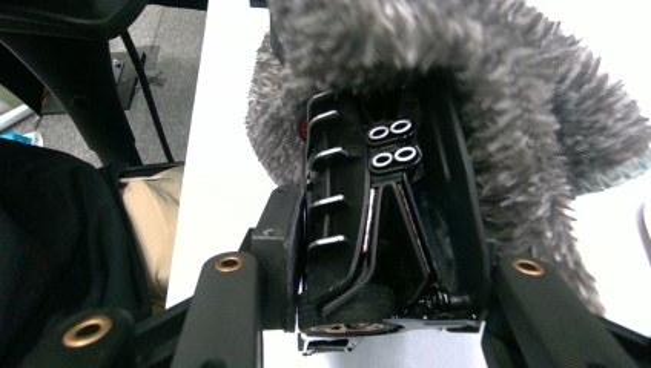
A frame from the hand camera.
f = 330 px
Of the spot at pixel (235, 101) and the spot at pixel (492, 278), which has the smaller depth? Answer in a sentence.
Answer: For the spot at pixel (235, 101) versus the spot at pixel (492, 278), closer to the camera is the spot at pixel (492, 278).
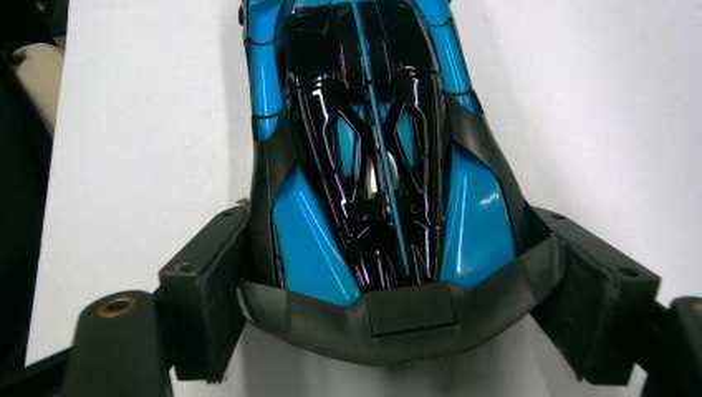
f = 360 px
Of the spot at pixel (427, 111) and the spot at pixel (60, 272), which has the smaller depth? Answer in a sentence.
Answer: For the spot at pixel (427, 111) versus the spot at pixel (60, 272), closer to the camera is the spot at pixel (427, 111).
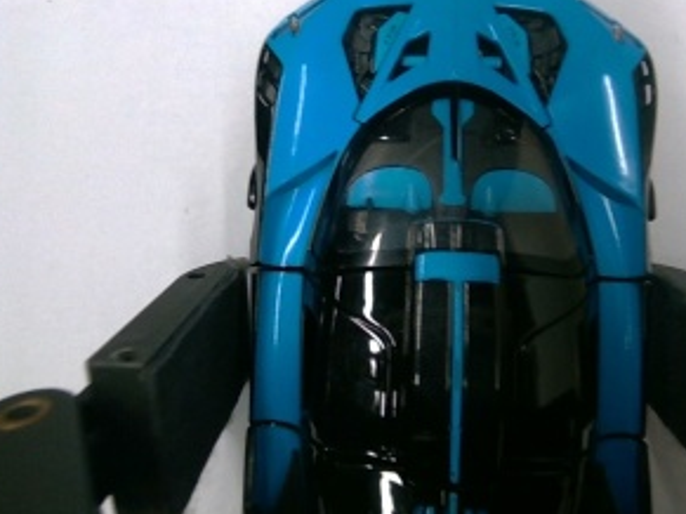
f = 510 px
Of the spot at pixel (60, 302) and the spot at pixel (274, 161), which has the smaller depth? Answer in a sentence.
Answer: For the spot at pixel (60, 302) versus the spot at pixel (274, 161), closer to the camera is the spot at pixel (274, 161).
